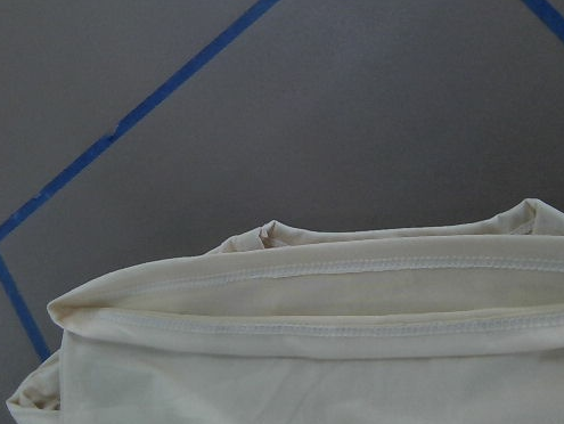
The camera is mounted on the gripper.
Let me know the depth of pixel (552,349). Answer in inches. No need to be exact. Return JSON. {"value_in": 11}
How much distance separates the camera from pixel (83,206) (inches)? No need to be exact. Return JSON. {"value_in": 15}
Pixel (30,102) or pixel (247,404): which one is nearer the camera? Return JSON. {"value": "pixel (247,404)"}
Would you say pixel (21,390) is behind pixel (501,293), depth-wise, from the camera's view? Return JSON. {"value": true}
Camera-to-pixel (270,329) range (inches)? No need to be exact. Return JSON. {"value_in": 12}
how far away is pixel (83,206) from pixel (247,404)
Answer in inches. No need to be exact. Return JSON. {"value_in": 7}
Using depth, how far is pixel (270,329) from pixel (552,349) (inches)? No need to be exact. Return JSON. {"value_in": 6}
